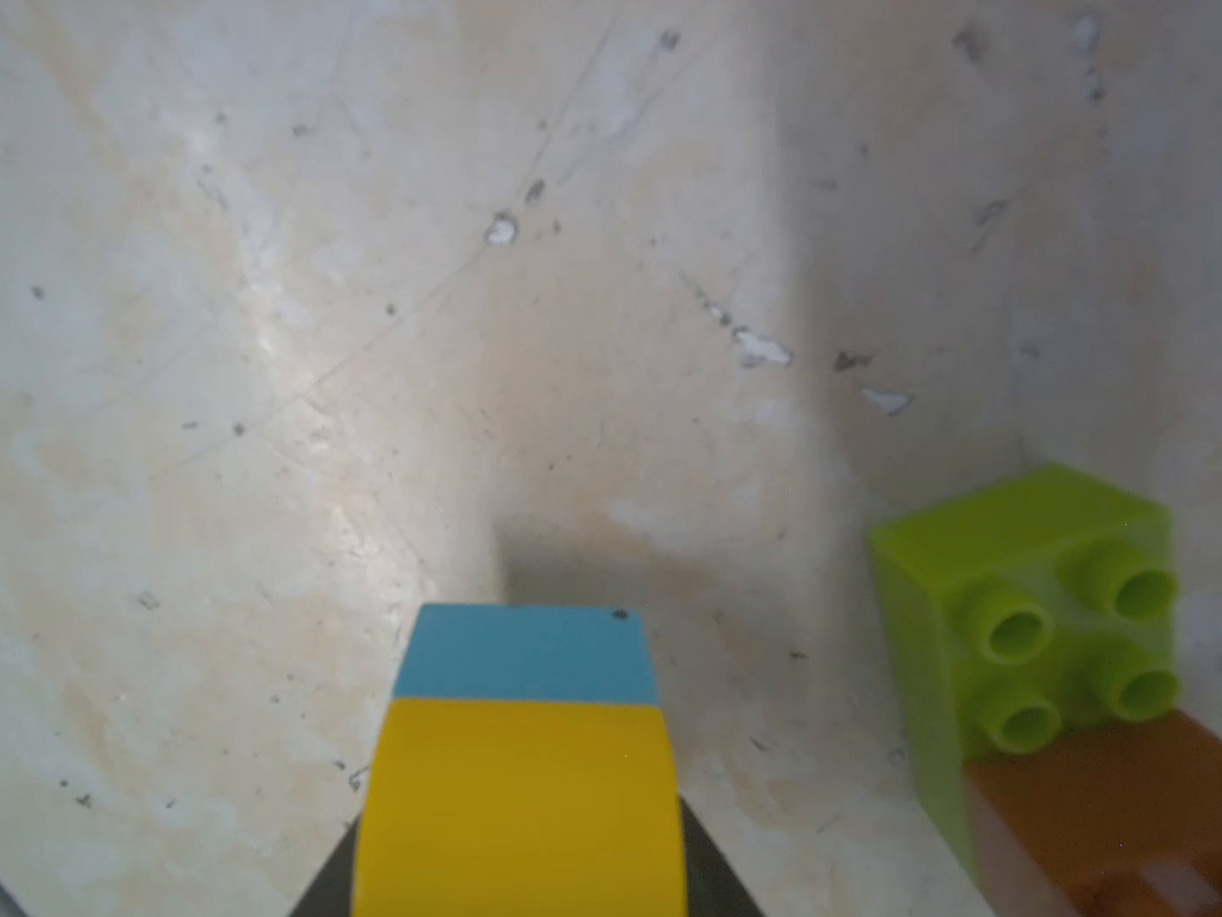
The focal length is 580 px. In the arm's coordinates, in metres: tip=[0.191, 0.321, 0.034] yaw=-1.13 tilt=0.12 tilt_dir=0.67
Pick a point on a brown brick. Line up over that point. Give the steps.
Brown brick: pixel (1145, 791)
Going straight down, the gripper lands at: (536, 706)
Offset right in the image: about 0.087 m
Offset up in the image: about 0.012 m (as if seen from straight overhead; perspective puts the point's pixel below the landing spot)
Image right, in the arm's axes = (cos(yaw), sin(yaw)) = (cos(-1.13), sin(-1.13)) = (0.427, -0.904)
Image up, in the arm's axes = (-sin(yaw), cos(yaw)) = (0.904, 0.427)
Move = offset right * image right + offset up * image up = 0.087 * (0.427, -0.904) + 0.012 * (0.904, 0.427) = (0.048, -0.074) m
New position = tip + move = (0.191, 0.321) + (0.048, -0.074) = (0.239, 0.247) m
Distance to move = sqrt(0.048^2 + (-0.074)^2) = 0.088 m
Lined up already (within 0.02 m)? 0.088 >= 0.02, so no
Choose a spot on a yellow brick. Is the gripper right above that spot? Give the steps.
Yellow brick: pixel (518, 836)
Going straight down, the gripper lands at: (536, 706)
Offset right in the image: about -0.002 m
Offset up in the image: about 0.022 m (as if seen from straight overhead; perspective puts the point's pixel below the landing spot)
Image right, in the arm's axes = (cos(yaw), sin(yaw)) = (cos(-1.13), sin(-1.13)) = (0.427, -0.904)
Image up, in the arm's axes = (-sin(yaw), cos(yaw)) = (0.904, 0.427)
Move = offset right * image right + offset up * image up = -0.002 * (0.427, -0.904) + 0.022 * (0.904, 0.427) = (0.019, 0.011) m
New position = tip + move = (0.191, 0.321) + (0.019, 0.011) = (0.210, 0.332) m
Distance to move = sqrt(0.019^2 + 0.011^2) = 0.022 m
Lined up (within 0.02 m)? 0.022 >= 0.02, so no
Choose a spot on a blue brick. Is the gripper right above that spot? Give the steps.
Blue brick: pixel (525, 657)
Going straight down, the gripper lands at: (536, 706)
Offset right in the image: about -0.001 m
Offset up in the image: about 0.030 m
Image right, in the arm's axes = (cos(yaw), sin(yaw)) = (cos(-1.13), sin(-1.13)) = (0.427, -0.904)
Image up, in the arm's axes = (-sin(yaw), cos(yaw)) = (0.904, 0.427)
Move = offset right * image right + offset up * image up = -0.001 * (0.427, -0.904) + 0.030 * (0.904, 0.427) = (0.027, 0.014) m
New position = tip + move = (0.191, 0.321) + (0.027, 0.014) = (0.218, 0.335) m
Distance to move = sqrt(0.027^2 + 0.014^2) = 0.030 m
Lined up (within 0.02 m)? 0.030 >= 0.02, so no
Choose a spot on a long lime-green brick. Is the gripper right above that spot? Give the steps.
Long lime-green brick: pixel (1001, 538)
Going straight down, the gripper lands at: (536, 706)
Offset right in the image: about 0.069 m
Offset up in the image: about 0.041 m
Image right, in the arm's axes = (cos(yaw), sin(yaw)) = (cos(-1.13), sin(-1.13)) = (0.427, -0.904)
Image up, in the arm's axes = (-sin(yaw), cos(yaw)) = (0.904, 0.427)
Move = offset right * image right + offset up * image up = 0.069 * (0.427, -0.904) + 0.041 * (0.904, 0.427) = (0.067, -0.045) m
New position = tip + move = (0.191, 0.321) + (0.067, -0.045) = (0.258, 0.276) m
Distance to move = sqrt(0.067^2 + (-0.045)^2) = 0.081 m
Lined up (within 0.02 m)? 0.081 >= 0.02, so no
